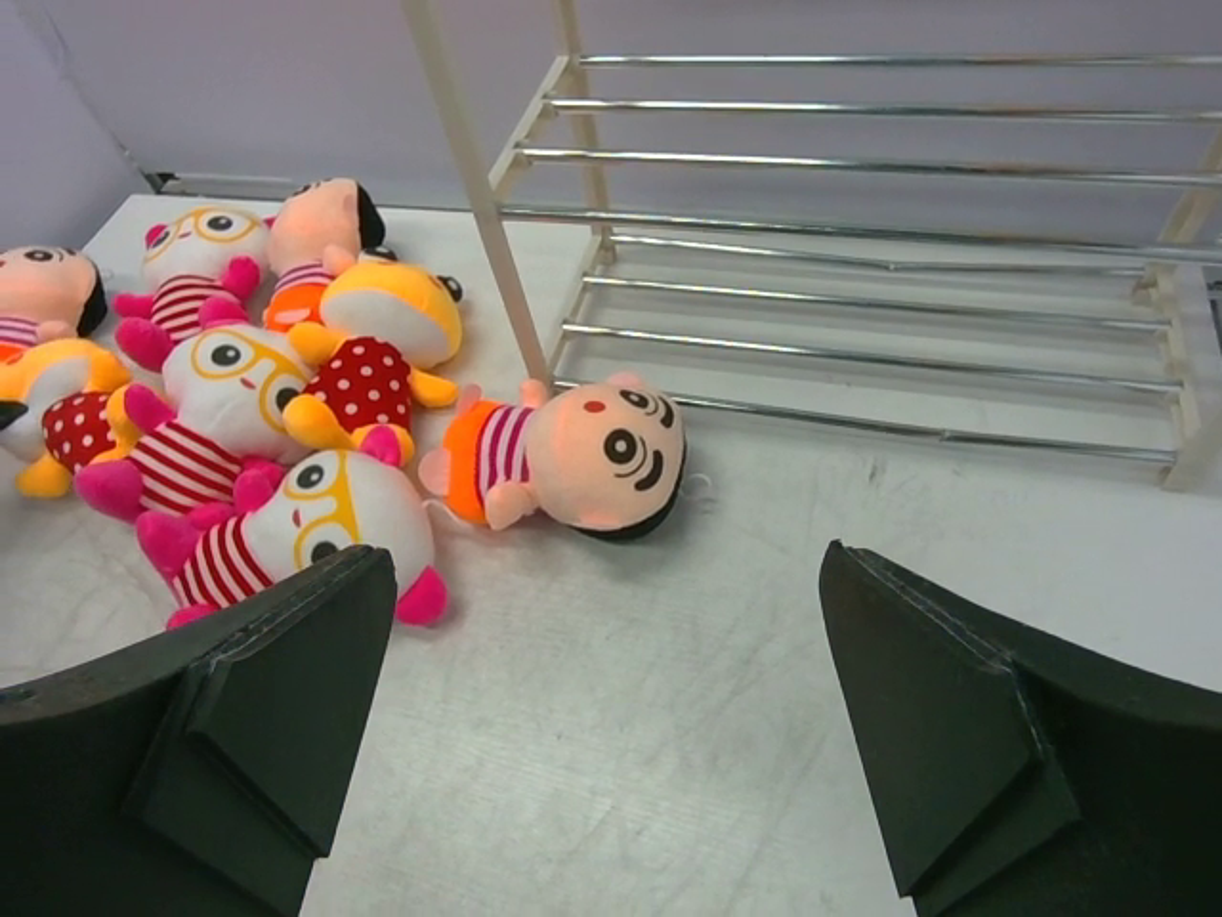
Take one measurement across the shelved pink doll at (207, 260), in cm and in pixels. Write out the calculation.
True size ≈ 16.4 cm
Edge pixels: (118, 326), (263, 220)
Apparent size = √((263 − 118)² + (326 − 220)²) = 180 px
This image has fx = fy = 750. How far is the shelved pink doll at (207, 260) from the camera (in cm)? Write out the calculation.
Distance from the camera = focal length × true size / apparent size = 750 × 16.4 / 180 = 68.3 cm
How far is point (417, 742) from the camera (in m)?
0.471
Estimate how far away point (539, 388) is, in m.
0.545
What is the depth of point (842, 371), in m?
0.584
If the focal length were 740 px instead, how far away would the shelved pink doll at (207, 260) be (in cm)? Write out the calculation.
Distance from the camera = focal length × true size / apparent size = 740 × 16.4 / 180 = 67.4 cm
